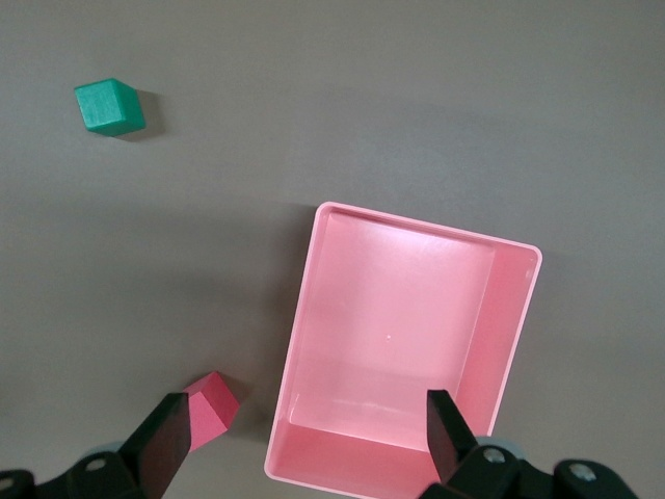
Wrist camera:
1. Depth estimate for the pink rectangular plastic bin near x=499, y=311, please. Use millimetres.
473 millimetres.
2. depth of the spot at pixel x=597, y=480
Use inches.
3.6 inches.
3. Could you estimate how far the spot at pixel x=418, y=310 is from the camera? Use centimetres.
52.3 centimetres.
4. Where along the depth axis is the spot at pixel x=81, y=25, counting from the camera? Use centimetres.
48.6 centimetres.
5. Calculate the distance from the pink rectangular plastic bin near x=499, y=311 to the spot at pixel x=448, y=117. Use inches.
9.5 inches.
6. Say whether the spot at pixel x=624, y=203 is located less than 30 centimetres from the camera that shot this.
No.
